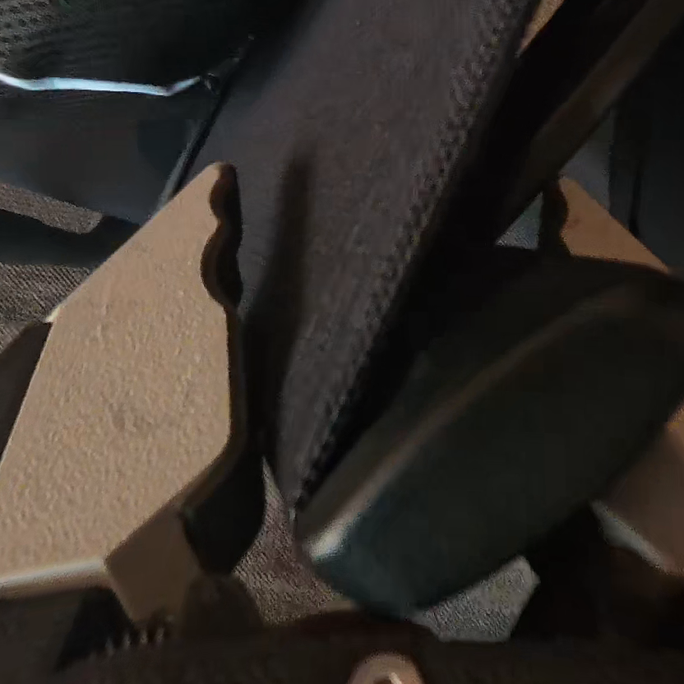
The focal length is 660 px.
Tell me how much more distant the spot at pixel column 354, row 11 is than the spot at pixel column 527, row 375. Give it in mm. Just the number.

76

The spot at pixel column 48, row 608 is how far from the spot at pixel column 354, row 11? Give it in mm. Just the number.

127

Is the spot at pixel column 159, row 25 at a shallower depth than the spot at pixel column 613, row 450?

No.

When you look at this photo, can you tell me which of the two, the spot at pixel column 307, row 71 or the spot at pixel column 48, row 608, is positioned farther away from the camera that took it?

spot at pixel column 307, row 71

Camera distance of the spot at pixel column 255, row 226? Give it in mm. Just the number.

153

